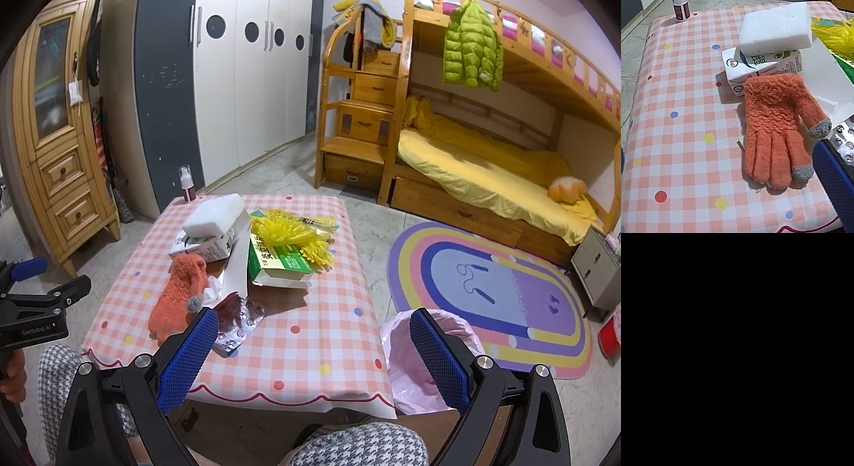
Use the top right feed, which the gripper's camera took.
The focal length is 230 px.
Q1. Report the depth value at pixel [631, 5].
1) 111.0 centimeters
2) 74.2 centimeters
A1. 1) 111.0 centimeters

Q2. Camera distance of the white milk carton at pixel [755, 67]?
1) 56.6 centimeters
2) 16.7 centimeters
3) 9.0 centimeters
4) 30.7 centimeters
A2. 4) 30.7 centimeters

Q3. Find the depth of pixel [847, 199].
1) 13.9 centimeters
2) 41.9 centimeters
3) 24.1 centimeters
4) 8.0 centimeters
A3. 4) 8.0 centimeters

